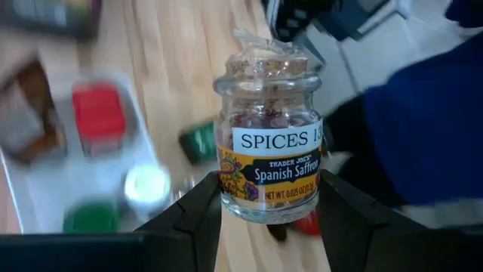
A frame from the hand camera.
The actual length of the red-lidded jar near column 98, row 106 is close to 86 mm.
In this image, the depth of the white tray is roughly 294 mm.
The red-lidded jar near column 98, row 106 has a depth from the camera of 272 mm.
Taking depth into account, the white tray near column 50, row 185 and the brown packet near column 32, row 139 are 63 mm apart.
